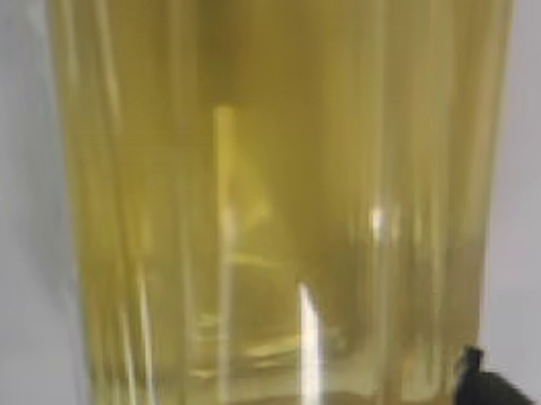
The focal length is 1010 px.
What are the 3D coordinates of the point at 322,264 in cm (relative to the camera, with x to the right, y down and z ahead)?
(0.9, 1.1, 18.5)

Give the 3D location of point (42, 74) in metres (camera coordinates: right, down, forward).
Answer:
(-0.040, -0.022, 0.172)

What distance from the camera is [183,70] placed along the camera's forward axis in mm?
161

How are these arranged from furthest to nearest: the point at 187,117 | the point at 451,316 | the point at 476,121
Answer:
the point at 451,316
the point at 476,121
the point at 187,117

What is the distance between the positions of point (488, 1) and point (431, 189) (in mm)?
37

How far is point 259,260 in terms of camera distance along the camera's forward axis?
0.179 m

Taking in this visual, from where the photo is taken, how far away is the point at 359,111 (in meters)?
0.175

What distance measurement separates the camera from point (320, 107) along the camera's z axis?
0.171 m

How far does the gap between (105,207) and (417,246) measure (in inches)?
2.43

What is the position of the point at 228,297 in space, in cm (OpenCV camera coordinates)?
(-0.8, 1.7, 18.1)

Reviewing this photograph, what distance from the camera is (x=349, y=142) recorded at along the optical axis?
176mm

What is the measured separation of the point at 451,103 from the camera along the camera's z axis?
0.611 feet

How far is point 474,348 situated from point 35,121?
10.6 cm

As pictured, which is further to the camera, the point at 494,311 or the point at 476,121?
the point at 494,311

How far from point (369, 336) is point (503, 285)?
3.4cm

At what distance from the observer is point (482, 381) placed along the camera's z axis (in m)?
0.119

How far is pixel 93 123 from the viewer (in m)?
0.167

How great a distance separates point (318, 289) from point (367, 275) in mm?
11

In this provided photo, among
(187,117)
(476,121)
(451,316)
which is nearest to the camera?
(187,117)

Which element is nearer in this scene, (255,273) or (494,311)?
(255,273)

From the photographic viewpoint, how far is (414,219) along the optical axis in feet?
0.638

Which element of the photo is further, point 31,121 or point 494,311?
point 494,311

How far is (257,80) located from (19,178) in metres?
0.049
